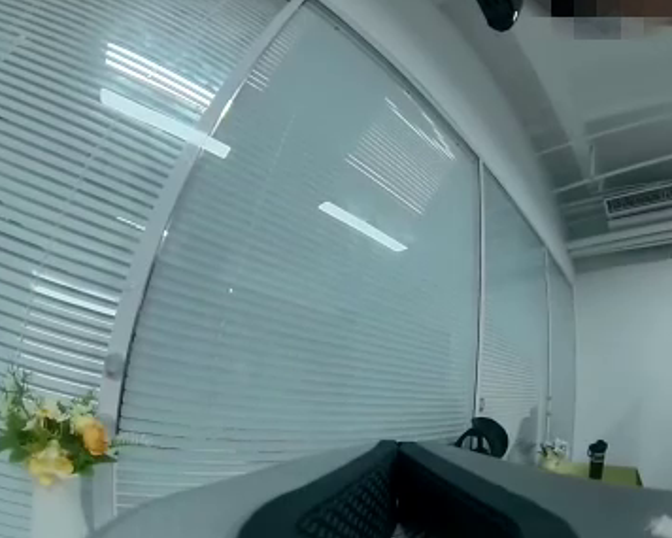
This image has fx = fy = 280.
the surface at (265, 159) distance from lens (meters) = 0.67
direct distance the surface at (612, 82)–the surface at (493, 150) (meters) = 1.30
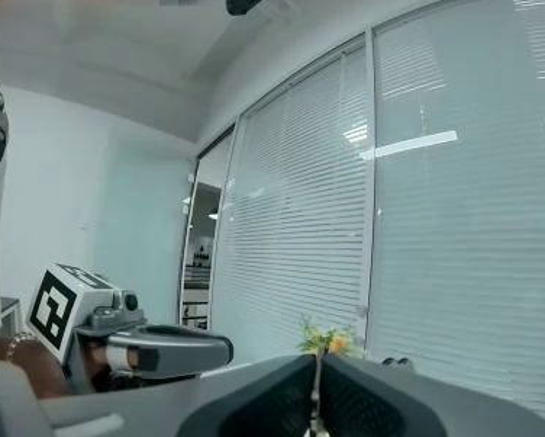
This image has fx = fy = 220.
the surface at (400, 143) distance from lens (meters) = 0.62
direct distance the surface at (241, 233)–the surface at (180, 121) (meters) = 1.90
